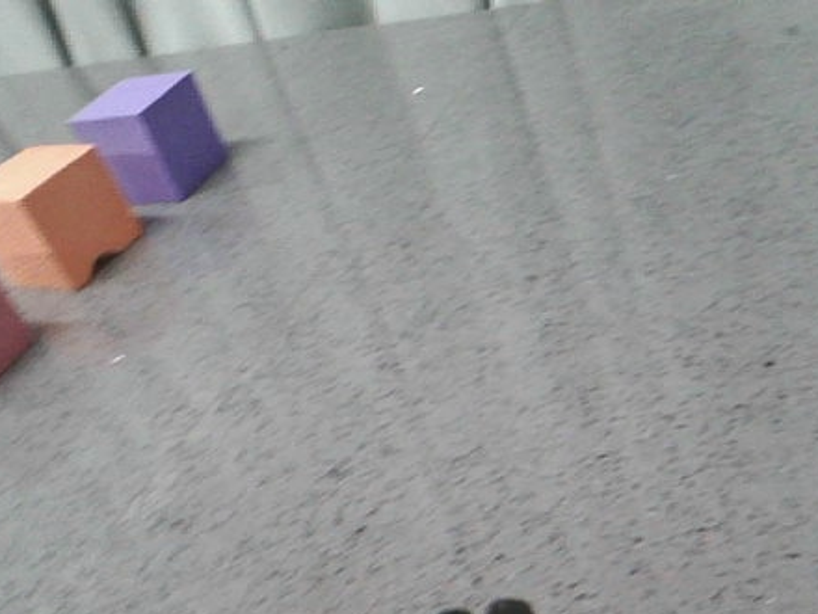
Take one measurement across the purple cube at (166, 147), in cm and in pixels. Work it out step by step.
Actual size ≈ 8.1 cm
Endpoints: (118, 83), (197, 188)
Size in the image = √((197 - 118)² + (188 - 83)²) = 131 px
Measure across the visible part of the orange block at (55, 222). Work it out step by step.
Actual size ≈ 8.1 cm
Endpoints: (12, 158), (91, 276)
Size in the image = √((91 - 12)² + (276 - 158)²) = 142 px
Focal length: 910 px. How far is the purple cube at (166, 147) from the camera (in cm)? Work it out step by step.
Distance = focal length · actual size / size in the image = 910 · 8.1 / 131 = 56.3 cm
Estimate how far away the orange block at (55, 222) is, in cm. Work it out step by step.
Distance = focal length · actual size / size in the image = 910 · 8.1 / 142 = 51.9 cm
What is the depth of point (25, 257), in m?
0.53
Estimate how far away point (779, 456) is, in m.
0.31
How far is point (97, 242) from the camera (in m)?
0.54
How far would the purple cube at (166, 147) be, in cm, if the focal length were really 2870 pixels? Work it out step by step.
Distance = focal length · actual size / size in the image = 2870 · 8.1 / 131 = 177.5 cm
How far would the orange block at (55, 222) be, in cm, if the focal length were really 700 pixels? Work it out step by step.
Distance = focal length · actual size / size in the image = 700 · 8.1 / 142 = 39.9 cm
